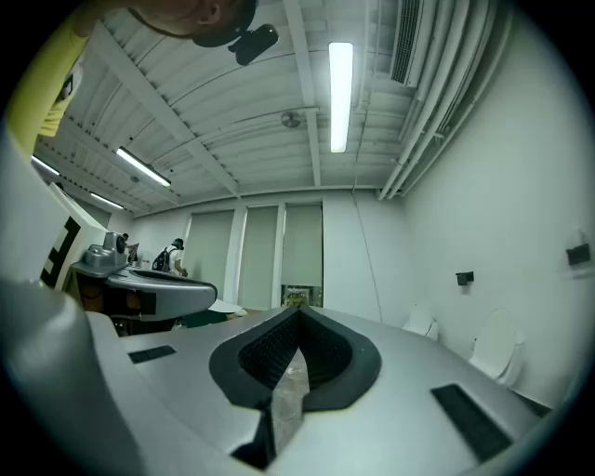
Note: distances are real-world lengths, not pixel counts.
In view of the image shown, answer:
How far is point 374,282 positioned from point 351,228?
946mm

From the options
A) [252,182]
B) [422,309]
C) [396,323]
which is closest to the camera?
[422,309]

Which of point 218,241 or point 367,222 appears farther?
point 218,241

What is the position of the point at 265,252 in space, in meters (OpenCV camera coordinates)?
(-0.615, 0.274, 2.557)

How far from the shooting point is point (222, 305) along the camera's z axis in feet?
6.581

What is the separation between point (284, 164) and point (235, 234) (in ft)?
5.233

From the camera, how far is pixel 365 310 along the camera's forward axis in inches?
74.29

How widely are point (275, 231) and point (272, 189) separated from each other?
78.5 centimetres

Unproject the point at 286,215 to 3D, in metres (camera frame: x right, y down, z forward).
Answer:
(-0.230, -0.436, 2.701)

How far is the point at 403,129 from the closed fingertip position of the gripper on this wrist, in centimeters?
218.8

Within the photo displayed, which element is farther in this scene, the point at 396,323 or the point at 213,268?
the point at 213,268

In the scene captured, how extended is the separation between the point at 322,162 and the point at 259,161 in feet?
3.266

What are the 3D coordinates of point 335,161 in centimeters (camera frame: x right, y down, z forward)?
(57.3, -120.0, 201.4)

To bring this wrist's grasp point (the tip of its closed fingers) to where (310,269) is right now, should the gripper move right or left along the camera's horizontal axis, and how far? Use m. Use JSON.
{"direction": "right", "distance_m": 0.216}

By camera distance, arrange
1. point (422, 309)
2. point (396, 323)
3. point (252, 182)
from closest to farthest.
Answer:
point (422, 309)
point (396, 323)
point (252, 182)

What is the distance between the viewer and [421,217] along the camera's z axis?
1.693 metres

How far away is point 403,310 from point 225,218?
12.426 ft

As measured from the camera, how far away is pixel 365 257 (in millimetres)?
2111

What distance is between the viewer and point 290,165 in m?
2.139

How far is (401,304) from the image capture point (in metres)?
1.792

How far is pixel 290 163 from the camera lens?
2.107 metres

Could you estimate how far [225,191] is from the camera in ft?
8.810

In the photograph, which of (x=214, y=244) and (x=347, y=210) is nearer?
(x=347, y=210)

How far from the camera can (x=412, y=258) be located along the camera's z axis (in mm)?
1912

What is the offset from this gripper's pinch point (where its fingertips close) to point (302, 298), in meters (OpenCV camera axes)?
(0.073, 0.969, 2.126)

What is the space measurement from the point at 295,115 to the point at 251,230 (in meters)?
2.147

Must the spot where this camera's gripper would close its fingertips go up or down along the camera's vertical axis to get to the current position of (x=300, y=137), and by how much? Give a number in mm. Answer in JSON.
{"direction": "up", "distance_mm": 1383}
